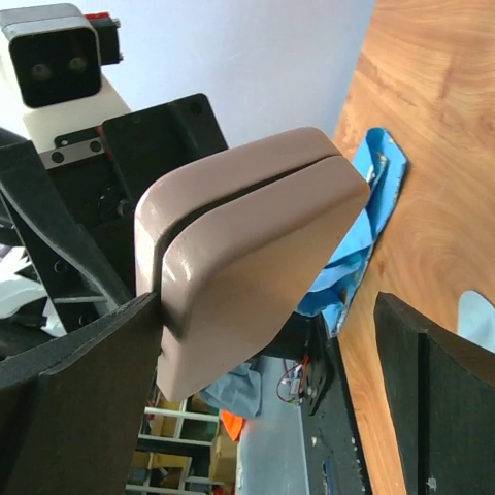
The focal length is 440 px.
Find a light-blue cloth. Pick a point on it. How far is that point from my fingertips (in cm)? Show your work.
Where the fingertips would meet: at (268, 303), depth ≈ 14.9 cm
Light-blue cloth: at (378, 160), depth ≈ 45.9 cm
Forward = object depth − fingertip depth = 45.9 − 14.9 = 31.0 cm
Right of the fingertips ≈ 10.2 cm
Down from the fingertips ≈ -10.7 cm
Distance = √(forward² + right² + down²) = √(31.0² + 10.2² + (-10.7)²) = 34.3 cm
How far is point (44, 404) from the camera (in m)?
0.076
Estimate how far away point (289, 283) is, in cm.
14.8
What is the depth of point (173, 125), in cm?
25.2
